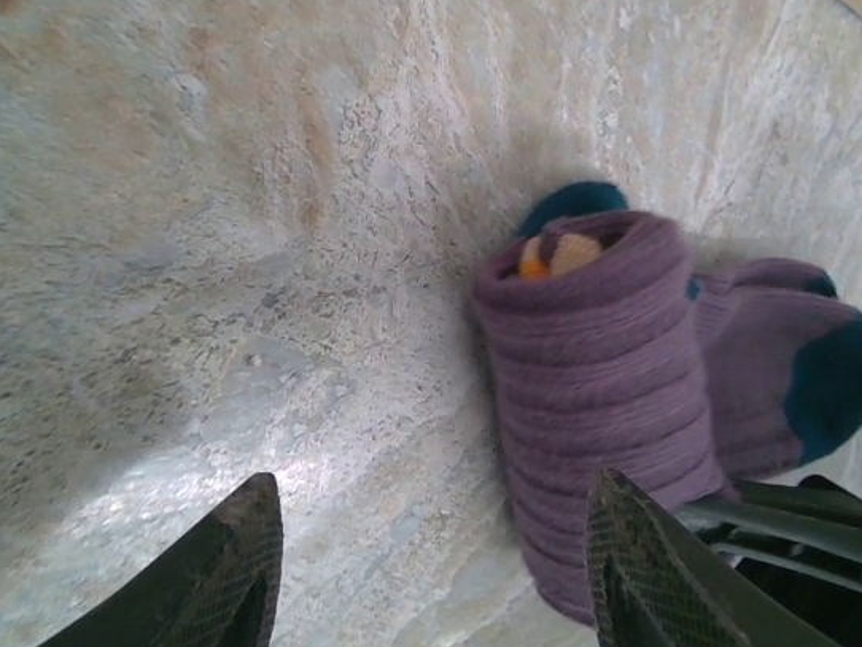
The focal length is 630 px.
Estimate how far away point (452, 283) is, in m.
0.14
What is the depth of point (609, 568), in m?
0.08
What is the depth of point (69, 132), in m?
0.09
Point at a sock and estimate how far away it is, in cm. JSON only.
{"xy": [597, 363], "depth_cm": 12.4}
